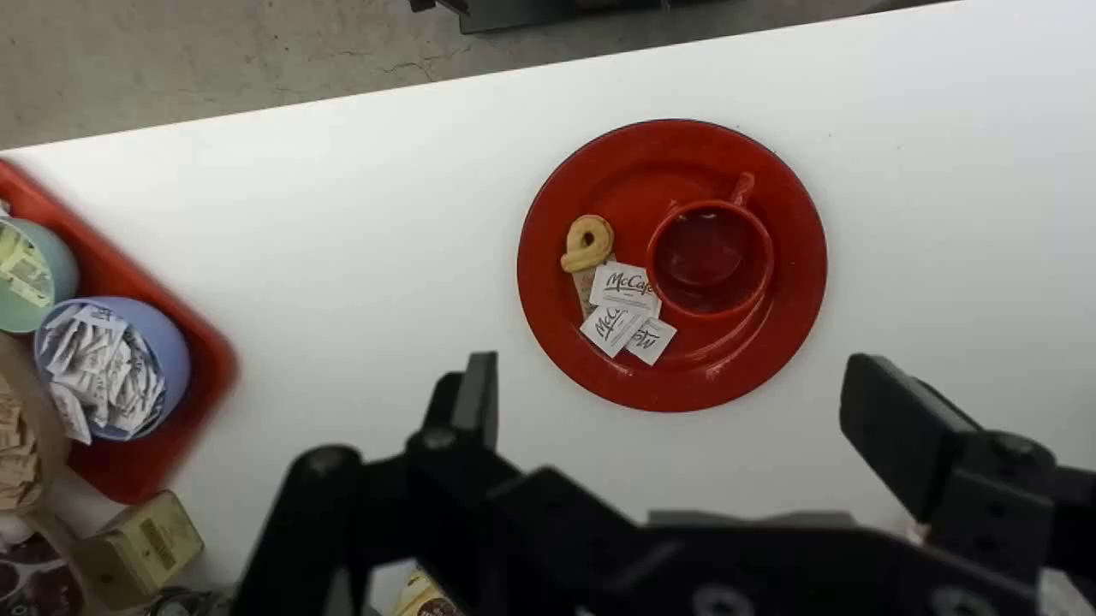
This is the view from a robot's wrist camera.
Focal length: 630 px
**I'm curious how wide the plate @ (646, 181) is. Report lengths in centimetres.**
26.8 centimetres

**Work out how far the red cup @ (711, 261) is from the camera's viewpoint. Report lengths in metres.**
0.543 metres

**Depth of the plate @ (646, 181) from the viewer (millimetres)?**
542 millimetres

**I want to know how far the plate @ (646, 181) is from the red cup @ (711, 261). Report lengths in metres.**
0.088 metres

